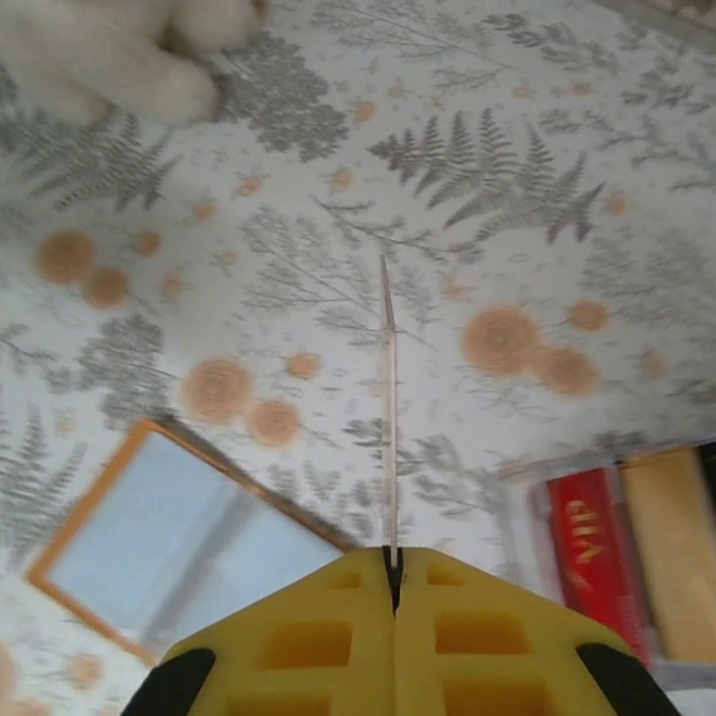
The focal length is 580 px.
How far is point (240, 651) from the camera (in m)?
0.062
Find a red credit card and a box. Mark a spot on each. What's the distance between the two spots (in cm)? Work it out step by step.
Red credit card: pixel (595, 567), depth ~ 27.0 cm
Box: pixel (682, 545), depth ~ 25.7 cm
Difference in the image plane ~ 3.7 cm
Depth difference = 27.0 - 25.7 = 1.3 cm
Straight-line distance = sqrt(difference in the image plane**2 + depth difference**2) = sqrt(3.7**2 + 1.3**2) = 3.9 cm
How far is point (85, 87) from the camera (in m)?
0.378
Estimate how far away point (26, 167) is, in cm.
41.1
